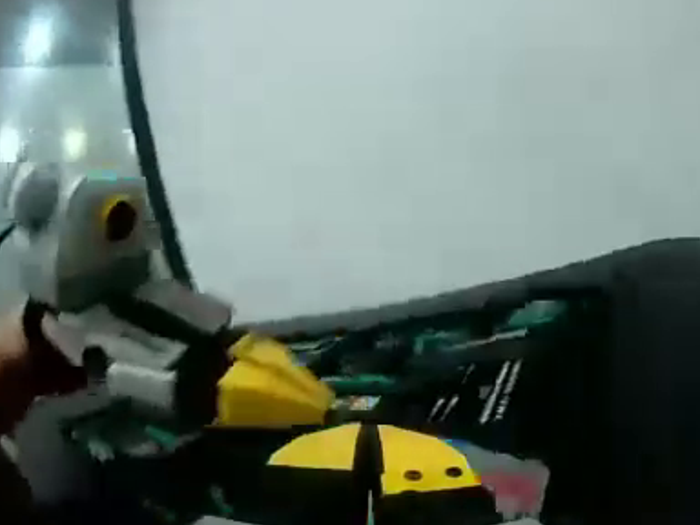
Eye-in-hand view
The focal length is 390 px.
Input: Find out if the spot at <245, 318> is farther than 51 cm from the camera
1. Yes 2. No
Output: 1
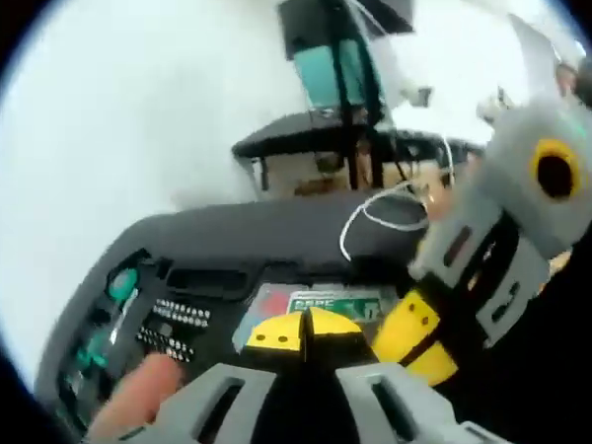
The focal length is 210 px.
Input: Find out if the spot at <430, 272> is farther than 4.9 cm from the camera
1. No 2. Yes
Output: 2
